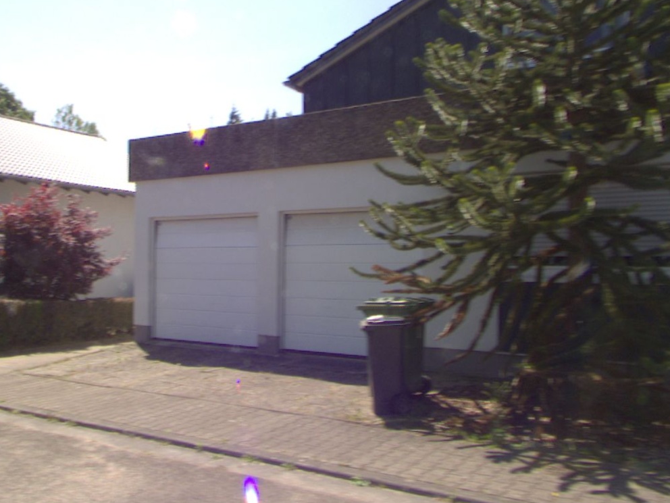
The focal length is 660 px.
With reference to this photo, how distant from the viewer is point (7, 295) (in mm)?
13258

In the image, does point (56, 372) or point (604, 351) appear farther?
point (56, 372)

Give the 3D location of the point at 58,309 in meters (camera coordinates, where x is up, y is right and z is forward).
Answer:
(-1.10, -5.52, 12.53)

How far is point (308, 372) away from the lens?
922 cm

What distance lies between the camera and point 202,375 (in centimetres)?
874

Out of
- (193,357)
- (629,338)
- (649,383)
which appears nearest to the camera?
(649,383)

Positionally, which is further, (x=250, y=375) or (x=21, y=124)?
(x=21, y=124)

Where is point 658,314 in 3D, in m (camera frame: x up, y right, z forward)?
(-0.55, 2.86, 6.62)

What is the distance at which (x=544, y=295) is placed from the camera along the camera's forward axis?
294 inches

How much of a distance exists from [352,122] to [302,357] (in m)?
3.45

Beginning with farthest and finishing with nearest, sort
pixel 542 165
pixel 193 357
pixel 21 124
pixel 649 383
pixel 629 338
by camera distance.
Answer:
pixel 21 124 → pixel 193 357 → pixel 542 165 → pixel 629 338 → pixel 649 383

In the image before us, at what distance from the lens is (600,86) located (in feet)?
22.9

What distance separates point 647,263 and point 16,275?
1160 centimetres

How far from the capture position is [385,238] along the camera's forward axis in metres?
7.91

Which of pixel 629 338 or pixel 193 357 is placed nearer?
pixel 629 338

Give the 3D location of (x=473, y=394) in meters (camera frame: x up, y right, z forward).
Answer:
(-1.60, 1.57, 8.11)

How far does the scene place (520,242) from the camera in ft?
21.5

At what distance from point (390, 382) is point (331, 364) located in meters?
3.07

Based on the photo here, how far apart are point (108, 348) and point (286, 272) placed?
15.2 ft

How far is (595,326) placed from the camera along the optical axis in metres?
6.75

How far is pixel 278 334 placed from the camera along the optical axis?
409 inches

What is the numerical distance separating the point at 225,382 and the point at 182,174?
4218mm

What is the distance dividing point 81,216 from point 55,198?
2.50ft
